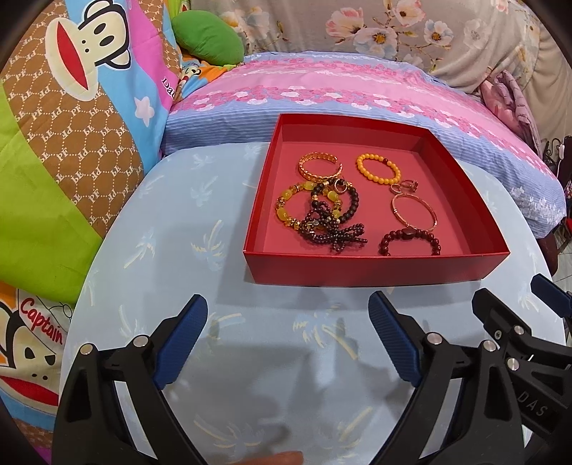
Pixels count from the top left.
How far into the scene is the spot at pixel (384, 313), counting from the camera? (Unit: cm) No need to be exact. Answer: The range from the camera to the spot at pixel (384, 313) is 9 centimeters.
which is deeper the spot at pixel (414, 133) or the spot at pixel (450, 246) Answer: Of the two, the spot at pixel (414, 133) and the spot at pixel (450, 246), the farther is the spot at pixel (414, 133).
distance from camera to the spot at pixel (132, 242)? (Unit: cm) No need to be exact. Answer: The spot at pixel (132, 242) sits 21 centimeters from the camera.
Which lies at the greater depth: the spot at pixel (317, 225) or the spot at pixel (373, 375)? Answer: As for the spot at pixel (317, 225) and the spot at pixel (373, 375), the farther away is the spot at pixel (317, 225).
